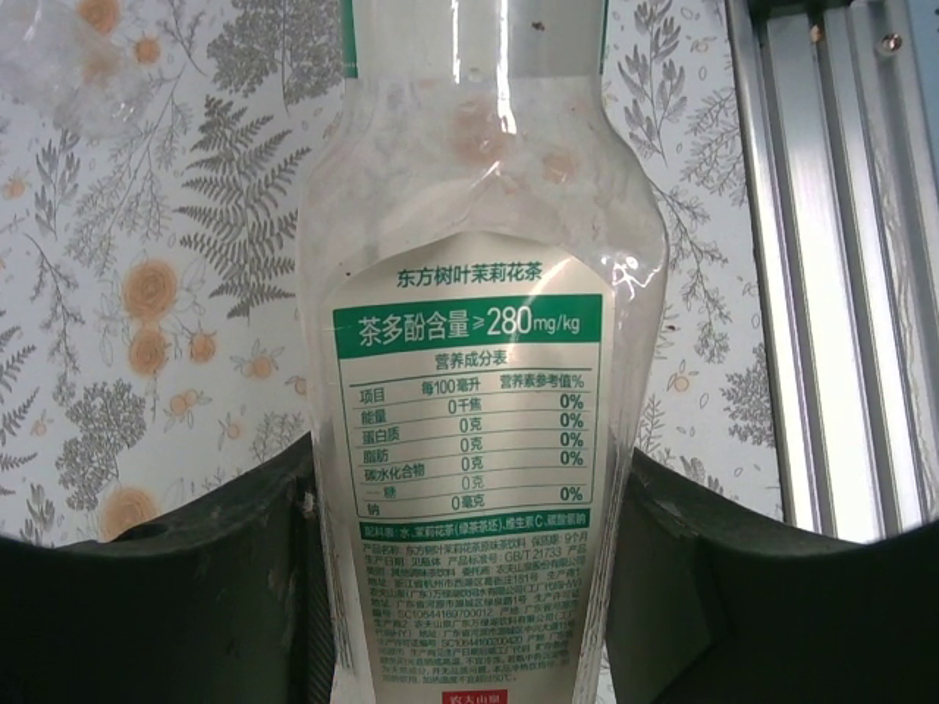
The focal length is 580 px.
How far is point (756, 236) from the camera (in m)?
0.31
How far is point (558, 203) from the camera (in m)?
0.08
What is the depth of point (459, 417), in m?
0.09
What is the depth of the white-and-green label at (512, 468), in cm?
9.2
